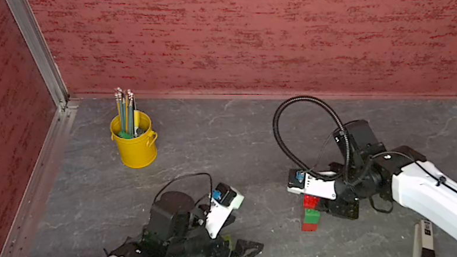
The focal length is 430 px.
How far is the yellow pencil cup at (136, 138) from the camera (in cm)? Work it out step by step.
Real size ≈ 14.7 cm
Endpoints: (124, 112), (147, 165)
Size in pixels = √((147 - 124)² + (165 - 112)²) = 58 px
Depth = focal length × real size / size in pixels = 430 × 14.7 / 58 = 109.0 cm
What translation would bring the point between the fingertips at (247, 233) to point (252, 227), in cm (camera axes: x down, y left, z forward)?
1.7, -1.1, 13.4
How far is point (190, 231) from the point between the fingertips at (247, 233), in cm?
13.9
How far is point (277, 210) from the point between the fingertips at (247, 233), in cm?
18.2
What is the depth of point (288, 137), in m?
1.15
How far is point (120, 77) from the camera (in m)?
1.21
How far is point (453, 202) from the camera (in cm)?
54.8
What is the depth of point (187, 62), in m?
1.16
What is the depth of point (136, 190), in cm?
104.2
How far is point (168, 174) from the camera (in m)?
1.07
